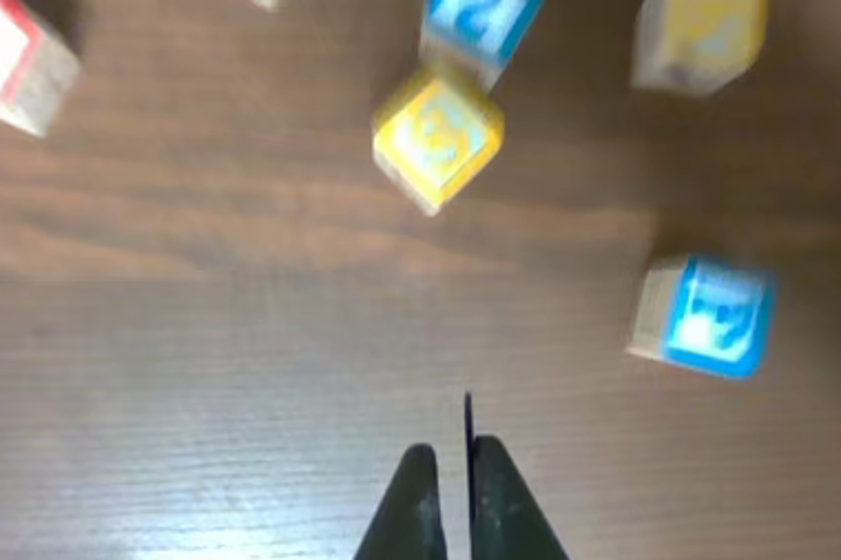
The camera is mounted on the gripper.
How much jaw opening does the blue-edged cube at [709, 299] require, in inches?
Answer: 1.6 inches
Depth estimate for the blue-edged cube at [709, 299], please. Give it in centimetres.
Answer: 22.5 centimetres
